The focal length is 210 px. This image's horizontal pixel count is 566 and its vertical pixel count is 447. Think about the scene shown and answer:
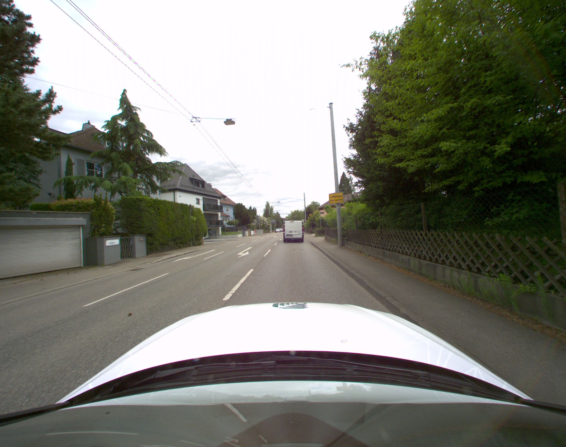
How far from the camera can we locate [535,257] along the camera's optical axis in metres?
2.87

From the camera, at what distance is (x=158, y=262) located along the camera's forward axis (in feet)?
36.8

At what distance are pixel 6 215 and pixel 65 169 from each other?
30.7 ft

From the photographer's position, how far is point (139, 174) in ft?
61.3

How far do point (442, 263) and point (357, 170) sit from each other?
17.6ft

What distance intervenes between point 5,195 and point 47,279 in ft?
10.3

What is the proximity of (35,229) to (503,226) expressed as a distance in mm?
15399

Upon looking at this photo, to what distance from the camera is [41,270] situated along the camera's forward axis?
892cm

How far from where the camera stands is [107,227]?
433 inches

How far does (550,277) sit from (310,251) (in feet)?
30.5

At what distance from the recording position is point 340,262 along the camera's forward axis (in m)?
7.57

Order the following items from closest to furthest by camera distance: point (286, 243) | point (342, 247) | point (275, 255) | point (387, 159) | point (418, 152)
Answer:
point (418, 152), point (387, 159), point (275, 255), point (342, 247), point (286, 243)

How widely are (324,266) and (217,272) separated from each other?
144 inches

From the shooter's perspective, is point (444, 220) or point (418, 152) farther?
point (444, 220)

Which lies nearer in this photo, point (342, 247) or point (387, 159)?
point (387, 159)

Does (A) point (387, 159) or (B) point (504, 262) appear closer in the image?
(B) point (504, 262)

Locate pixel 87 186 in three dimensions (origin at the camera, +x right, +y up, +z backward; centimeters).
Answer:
(-1545, 269, -1637)

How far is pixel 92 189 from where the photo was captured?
16154 millimetres

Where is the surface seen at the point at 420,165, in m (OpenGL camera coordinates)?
(2.87, 1.20, -4.54)

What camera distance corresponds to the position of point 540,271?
2.68 m

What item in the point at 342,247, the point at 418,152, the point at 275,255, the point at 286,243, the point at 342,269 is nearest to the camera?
the point at 418,152

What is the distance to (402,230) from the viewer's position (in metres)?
6.00

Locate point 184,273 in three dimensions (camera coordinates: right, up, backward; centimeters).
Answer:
(-351, -172, -724)
